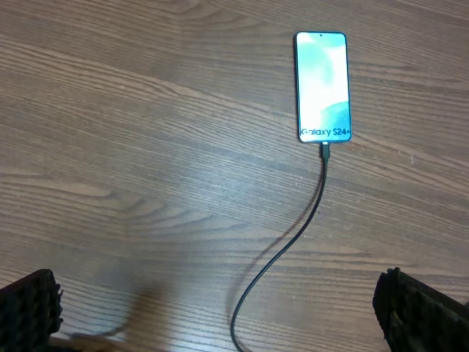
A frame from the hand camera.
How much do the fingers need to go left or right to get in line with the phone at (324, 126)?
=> 15.6 centimetres right.
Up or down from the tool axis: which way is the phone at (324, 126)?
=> Down.
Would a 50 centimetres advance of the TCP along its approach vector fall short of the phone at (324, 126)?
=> No
